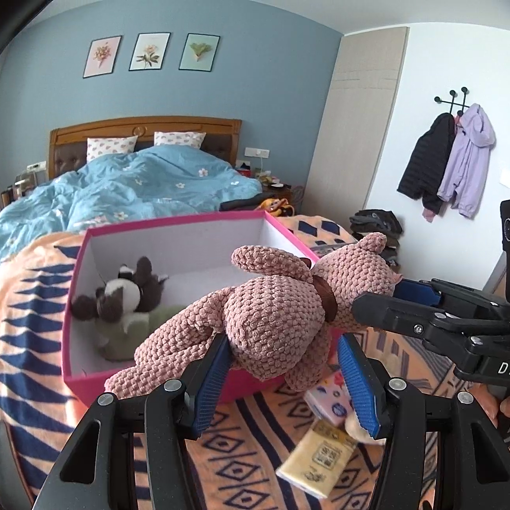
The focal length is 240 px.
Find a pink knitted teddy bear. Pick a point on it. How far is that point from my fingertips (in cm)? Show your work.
Where the fingertips would meet: pixel (285, 340), depth ≈ 13.1 cm
Pink knitted teddy bear: pixel (276, 319), depth ≈ 10.9 cm
Forward = object depth - fingertip depth = 10.9 - 13.1 = -2.2 cm
Right of the fingertips ≈ -0.4 cm
Down from the fingertips ≈ -1.6 cm
Distance = sqrt(forward^2 + right^2 + down^2) = sqrt((-2.2)^2 + (-0.4)^2 + (-1.6)^2) = 2.7 cm
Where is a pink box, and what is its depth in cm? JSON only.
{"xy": [191, 248], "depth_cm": 36.2}
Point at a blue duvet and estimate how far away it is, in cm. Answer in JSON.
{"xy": [159, 181], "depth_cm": 121.4}
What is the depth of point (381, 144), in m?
1.589
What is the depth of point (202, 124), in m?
1.653
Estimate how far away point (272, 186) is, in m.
2.040
